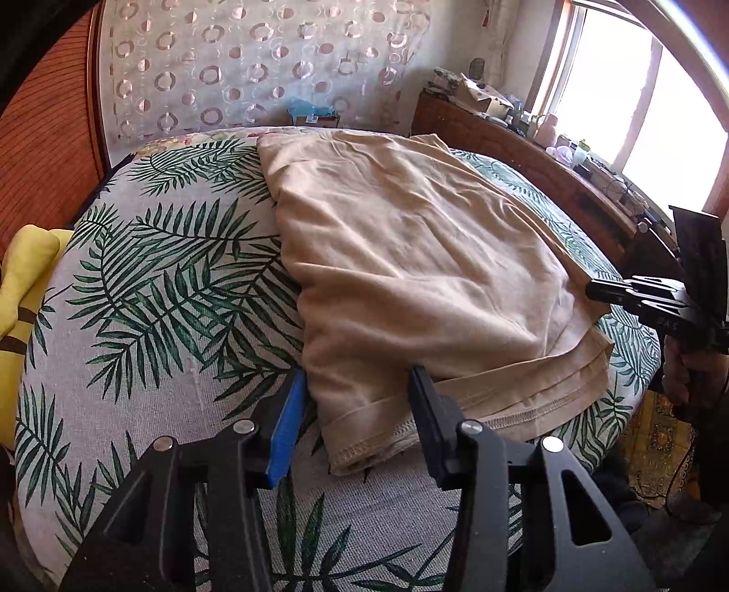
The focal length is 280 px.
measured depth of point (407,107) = 1.755 meters
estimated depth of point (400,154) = 0.291 meters
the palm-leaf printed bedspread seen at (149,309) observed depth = 0.130 meters
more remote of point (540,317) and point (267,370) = point (540,317)
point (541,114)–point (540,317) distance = 2.015 meters
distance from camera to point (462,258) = 0.187 meters
